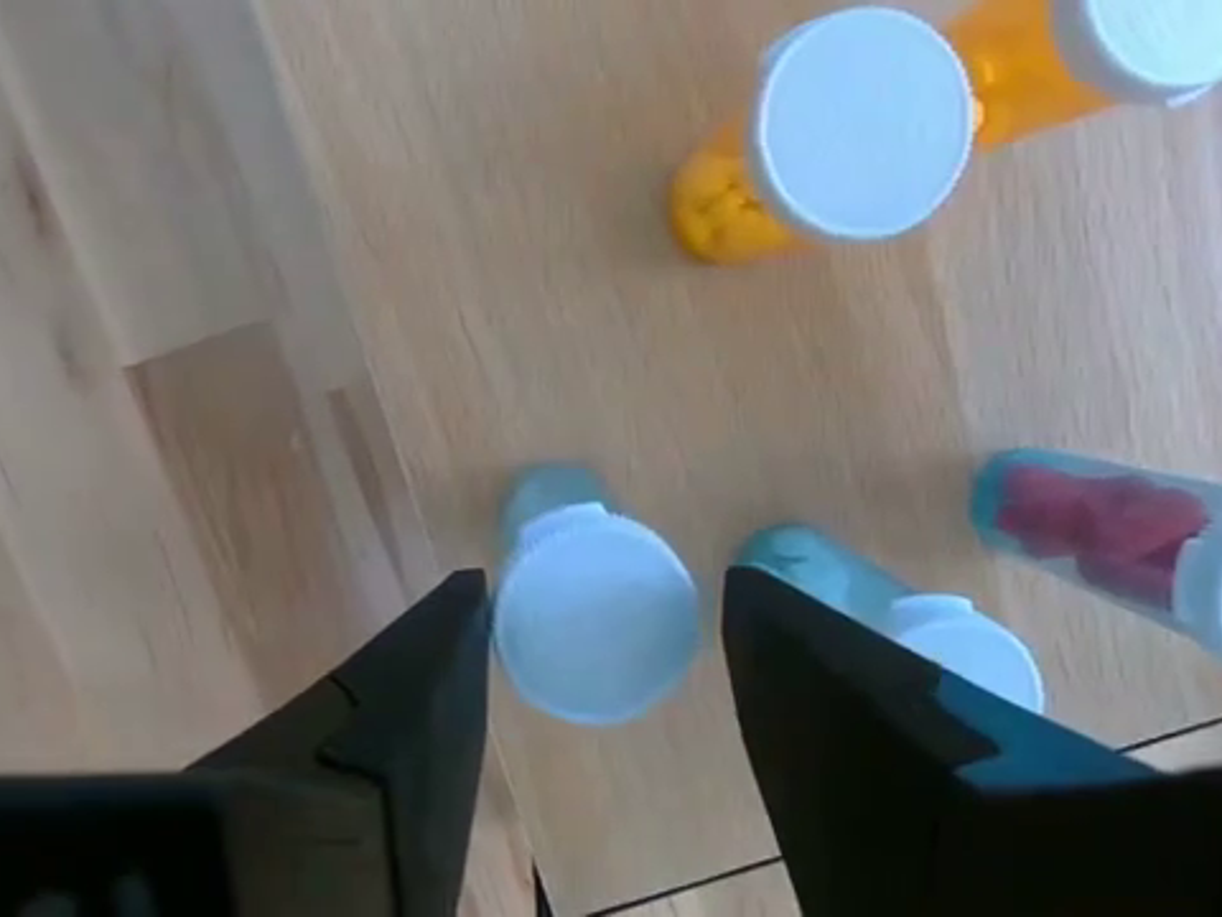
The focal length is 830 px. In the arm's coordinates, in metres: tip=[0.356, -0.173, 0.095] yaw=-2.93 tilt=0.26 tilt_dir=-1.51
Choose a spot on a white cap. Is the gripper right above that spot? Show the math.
White cap: pixel (861, 123)
Where the gripper would land: (622, 599)
Offset right in the image ≈ 0.026 m
Offset up in the image ≈ 0.058 m
Image right, in the arm's axes = (cos(yaw), sin(yaw)) = (cos(-2.93), sin(-2.93)) = (-0.978, -0.210)
Image up, in the arm's axes = (-sin(yaw), cos(yaw)) = (0.210, -0.978)
Move = offset right * image right + offset up * image up = 0.026 * (-0.978, -0.210) + 0.058 * (0.210, -0.978) = (-0.013, -0.062) m
New position = tip + move = (0.356, -0.173) + (-0.013, -0.062) = (0.343, -0.235) m
Length of the move = sqrt((-0.013)^2 + (-0.062)^2) = 0.063 m
Lined up (within 0.02 m)? 0.063 >= 0.02, so no
